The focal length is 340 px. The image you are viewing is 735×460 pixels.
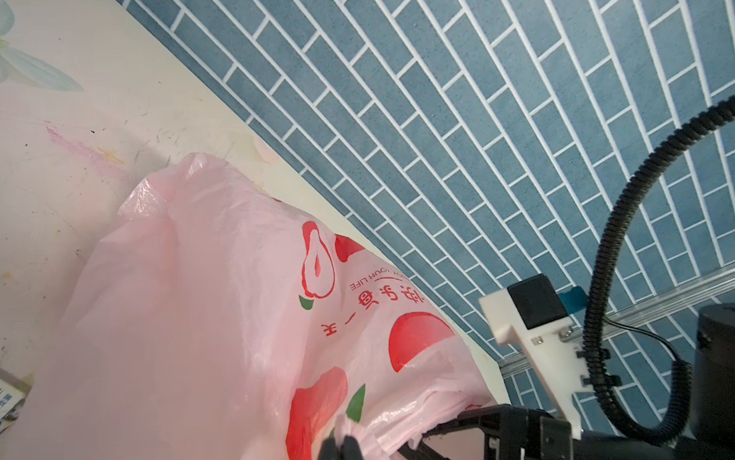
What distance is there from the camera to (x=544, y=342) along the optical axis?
0.590 ft

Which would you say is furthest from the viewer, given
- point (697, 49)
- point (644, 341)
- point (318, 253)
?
point (644, 341)

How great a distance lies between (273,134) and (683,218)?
0.781 metres

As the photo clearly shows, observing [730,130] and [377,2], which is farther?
[730,130]

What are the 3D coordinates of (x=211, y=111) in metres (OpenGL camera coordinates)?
(-0.232, 0.162, -0.489)

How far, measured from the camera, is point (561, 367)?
175mm

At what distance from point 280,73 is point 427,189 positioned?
0.318 metres

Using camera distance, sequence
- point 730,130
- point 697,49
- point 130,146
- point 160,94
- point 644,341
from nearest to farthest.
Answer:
point 130,146, point 160,94, point 697,49, point 730,130, point 644,341

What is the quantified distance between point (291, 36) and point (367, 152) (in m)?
0.205

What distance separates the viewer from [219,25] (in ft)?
1.625

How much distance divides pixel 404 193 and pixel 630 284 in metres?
0.563

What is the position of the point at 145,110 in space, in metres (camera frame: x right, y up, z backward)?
(-0.261, 0.130, -0.383)

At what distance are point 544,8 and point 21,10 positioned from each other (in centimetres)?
60.9

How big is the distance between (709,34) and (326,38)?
522mm

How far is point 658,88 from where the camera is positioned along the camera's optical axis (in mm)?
556

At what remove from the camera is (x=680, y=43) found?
1.710 feet

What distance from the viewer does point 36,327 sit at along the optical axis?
0.198 m

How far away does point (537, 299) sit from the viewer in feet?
0.617

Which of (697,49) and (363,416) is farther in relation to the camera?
(697,49)

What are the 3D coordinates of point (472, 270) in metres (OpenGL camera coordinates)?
(0.231, -0.088, -0.774)

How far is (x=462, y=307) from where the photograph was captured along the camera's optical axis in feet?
2.776

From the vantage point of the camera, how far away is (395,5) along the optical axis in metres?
0.488
